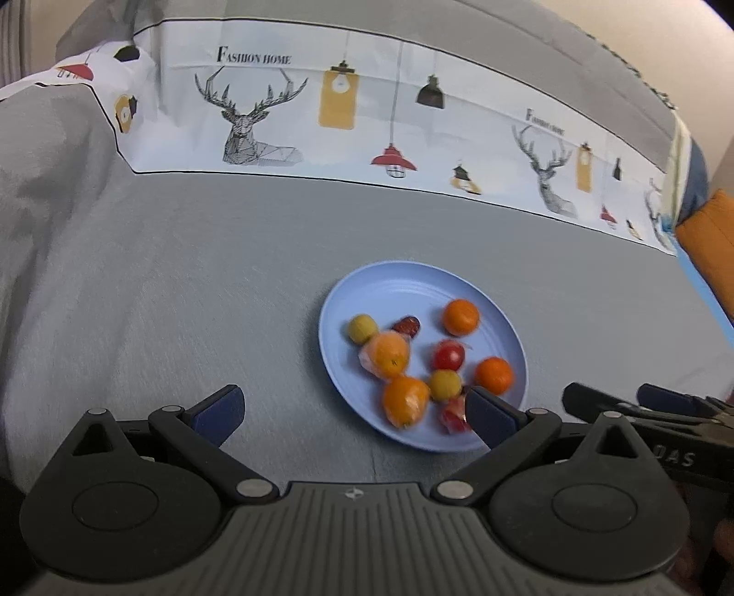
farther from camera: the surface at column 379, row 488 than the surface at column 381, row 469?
no

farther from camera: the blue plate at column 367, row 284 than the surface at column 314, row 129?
no

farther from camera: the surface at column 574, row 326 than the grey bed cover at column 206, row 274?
yes

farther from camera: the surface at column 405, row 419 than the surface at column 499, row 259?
no

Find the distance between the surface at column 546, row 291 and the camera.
42.8 cm

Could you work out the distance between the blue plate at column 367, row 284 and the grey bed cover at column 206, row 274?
15.9 cm

